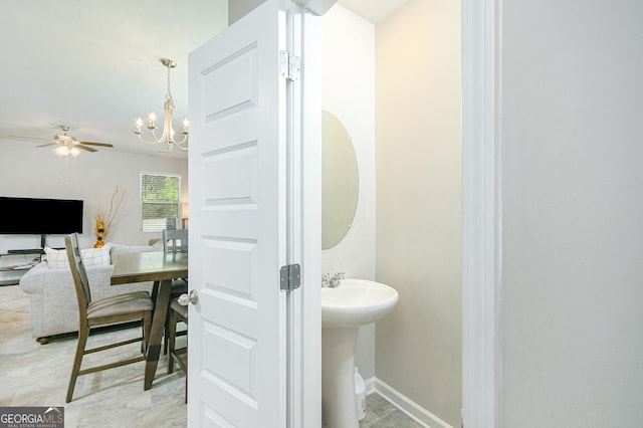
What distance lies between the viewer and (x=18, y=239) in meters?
5.70

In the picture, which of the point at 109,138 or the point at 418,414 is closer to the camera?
the point at 418,414

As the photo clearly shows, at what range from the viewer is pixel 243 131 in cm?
117

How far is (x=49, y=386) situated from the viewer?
2.19m

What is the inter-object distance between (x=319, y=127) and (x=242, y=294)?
74cm

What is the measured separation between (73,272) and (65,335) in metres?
1.63

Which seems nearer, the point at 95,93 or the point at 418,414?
the point at 418,414

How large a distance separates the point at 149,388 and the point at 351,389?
1590mm

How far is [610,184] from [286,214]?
0.86m

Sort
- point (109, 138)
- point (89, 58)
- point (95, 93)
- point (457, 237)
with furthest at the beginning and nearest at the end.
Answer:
point (109, 138) → point (95, 93) → point (89, 58) → point (457, 237)

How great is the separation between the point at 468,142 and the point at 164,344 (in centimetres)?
308

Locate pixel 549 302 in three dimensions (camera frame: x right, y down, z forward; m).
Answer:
(0.37, 0.14, 0.48)

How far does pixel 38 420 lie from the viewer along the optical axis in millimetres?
1820

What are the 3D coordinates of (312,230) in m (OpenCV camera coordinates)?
(-0.03, 0.07, 1.17)

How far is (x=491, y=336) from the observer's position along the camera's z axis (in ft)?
1.65

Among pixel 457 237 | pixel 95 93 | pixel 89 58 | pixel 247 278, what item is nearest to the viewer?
pixel 247 278

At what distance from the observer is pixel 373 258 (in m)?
2.10

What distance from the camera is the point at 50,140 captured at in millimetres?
5758

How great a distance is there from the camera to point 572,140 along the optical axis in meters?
0.46

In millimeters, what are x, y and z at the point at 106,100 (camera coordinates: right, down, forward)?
(-2784, -1467, 3836)

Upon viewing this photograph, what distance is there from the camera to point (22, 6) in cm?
215

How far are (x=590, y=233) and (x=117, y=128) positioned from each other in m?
6.16
